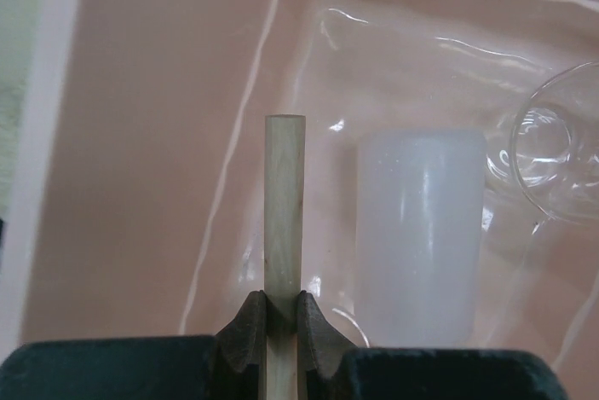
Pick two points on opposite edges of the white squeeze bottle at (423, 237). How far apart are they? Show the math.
Real size ≈ 5.9 cm
Opposite edges: (356, 236), (481, 239)
Size in pixels = sqrt((481 - 356)^2 + (239 - 236)^2) = 125 px
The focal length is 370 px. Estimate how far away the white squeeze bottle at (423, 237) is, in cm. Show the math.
Distance = focal length * real size / size in pixels = 370 * 5.9 / 125 = 17.5 cm
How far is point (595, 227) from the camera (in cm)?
19.2
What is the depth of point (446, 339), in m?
0.168
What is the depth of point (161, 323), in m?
0.178
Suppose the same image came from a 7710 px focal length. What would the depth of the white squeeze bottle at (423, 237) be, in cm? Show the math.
Distance = focal length * real size / size in pixels = 7710 * 5.9 / 125 = 363.9 cm
